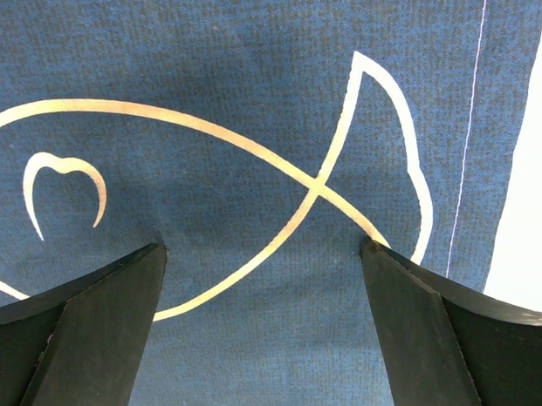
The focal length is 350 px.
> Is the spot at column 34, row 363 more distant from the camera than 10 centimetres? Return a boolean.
False
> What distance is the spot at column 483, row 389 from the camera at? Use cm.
6.4 centimetres
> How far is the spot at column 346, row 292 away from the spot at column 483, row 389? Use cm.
9.7 centimetres
